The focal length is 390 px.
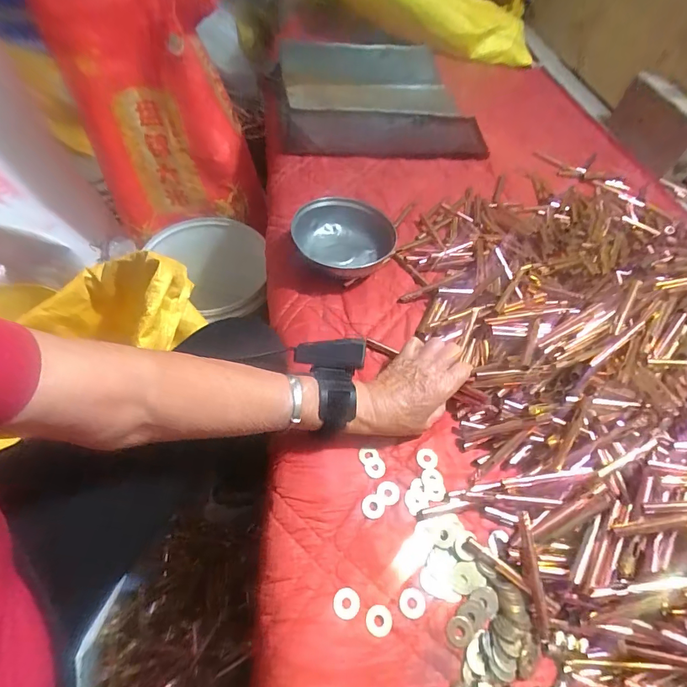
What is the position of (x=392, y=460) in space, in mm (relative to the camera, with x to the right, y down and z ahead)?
(52, 125, 421)

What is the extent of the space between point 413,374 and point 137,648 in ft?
1.942

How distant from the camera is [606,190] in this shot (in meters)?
0.745

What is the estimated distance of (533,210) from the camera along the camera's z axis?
701mm

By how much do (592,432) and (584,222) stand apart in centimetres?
42.7

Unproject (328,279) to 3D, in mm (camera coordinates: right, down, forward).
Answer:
(-21, -90, 555)

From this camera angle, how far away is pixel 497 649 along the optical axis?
325mm

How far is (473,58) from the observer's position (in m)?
1.133

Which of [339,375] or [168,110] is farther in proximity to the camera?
[168,110]

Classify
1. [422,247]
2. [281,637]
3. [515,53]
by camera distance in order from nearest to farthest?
[281,637] → [422,247] → [515,53]

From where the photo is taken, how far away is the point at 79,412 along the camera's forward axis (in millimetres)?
280

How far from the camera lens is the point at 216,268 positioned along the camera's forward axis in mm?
892

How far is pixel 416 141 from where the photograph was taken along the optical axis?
76.7 cm

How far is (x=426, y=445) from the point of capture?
431 millimetres

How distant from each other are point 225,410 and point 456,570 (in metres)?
0.255

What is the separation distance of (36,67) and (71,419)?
1659 mm

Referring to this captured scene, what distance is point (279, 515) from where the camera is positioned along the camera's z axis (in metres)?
0.378

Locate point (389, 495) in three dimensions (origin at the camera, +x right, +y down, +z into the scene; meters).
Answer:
(0.046, 0.152, 0.396)

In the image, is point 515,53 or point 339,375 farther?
point 515,53

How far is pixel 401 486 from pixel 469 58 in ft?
4.092

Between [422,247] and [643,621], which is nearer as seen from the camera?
[643,621]

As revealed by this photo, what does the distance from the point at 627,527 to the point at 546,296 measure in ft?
0.907

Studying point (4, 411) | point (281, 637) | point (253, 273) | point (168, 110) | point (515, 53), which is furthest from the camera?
point (515, 53)
